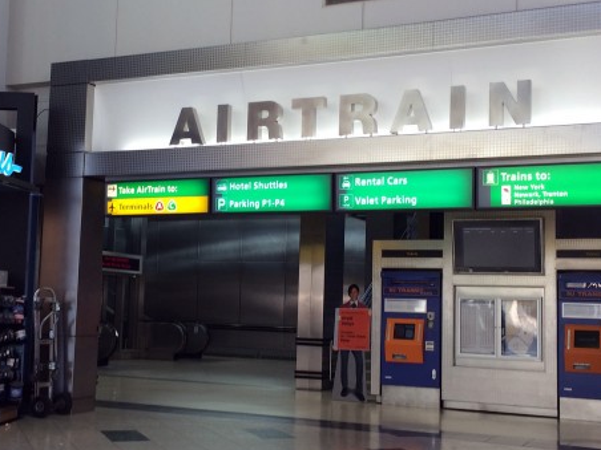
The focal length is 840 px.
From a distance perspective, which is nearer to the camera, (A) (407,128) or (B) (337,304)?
(A) (407,128)

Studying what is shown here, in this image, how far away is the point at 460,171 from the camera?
7650 mm

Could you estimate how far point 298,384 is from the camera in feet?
40.0

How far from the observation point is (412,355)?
34.2ft

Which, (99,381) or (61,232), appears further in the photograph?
(99,381)

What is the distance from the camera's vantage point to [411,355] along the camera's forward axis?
10.4 meters

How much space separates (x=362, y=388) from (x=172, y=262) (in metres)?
9.52

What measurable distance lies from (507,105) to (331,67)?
1751 millimetres

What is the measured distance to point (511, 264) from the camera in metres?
9.99

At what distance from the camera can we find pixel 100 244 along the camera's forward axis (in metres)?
9.28

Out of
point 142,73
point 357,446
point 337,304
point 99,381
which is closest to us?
point 357,446

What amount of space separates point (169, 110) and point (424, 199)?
302 cm

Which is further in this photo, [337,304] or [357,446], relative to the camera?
[337,304]

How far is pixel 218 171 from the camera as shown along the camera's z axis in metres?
8.47

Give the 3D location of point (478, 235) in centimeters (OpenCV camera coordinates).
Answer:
(212, 13, 1018)

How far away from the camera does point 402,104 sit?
785 centimetres

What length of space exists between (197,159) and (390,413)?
371 cm

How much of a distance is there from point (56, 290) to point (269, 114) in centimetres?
300

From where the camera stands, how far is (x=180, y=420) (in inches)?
331

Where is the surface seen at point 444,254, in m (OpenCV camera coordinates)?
(1.75, 0.36, 10.33)

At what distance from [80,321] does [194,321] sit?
10.2 metres

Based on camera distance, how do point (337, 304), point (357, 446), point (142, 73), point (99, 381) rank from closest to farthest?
point (357, 446) < point (142, 73) < point (99, 381) < point (337, 304)

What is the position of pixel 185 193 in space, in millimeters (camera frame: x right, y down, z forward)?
(-1201, -333, 8703)
